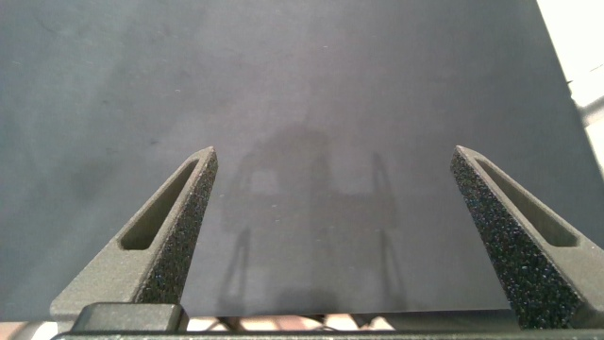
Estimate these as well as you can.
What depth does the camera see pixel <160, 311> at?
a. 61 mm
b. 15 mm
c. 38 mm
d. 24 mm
a.
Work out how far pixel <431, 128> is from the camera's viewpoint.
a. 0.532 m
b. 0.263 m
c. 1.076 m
b.
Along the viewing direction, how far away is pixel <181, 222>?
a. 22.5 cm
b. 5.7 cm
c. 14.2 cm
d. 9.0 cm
d.
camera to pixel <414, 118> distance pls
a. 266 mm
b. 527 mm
a.
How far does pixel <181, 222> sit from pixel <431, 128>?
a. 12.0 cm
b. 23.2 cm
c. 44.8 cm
b.
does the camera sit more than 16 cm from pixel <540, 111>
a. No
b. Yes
b.
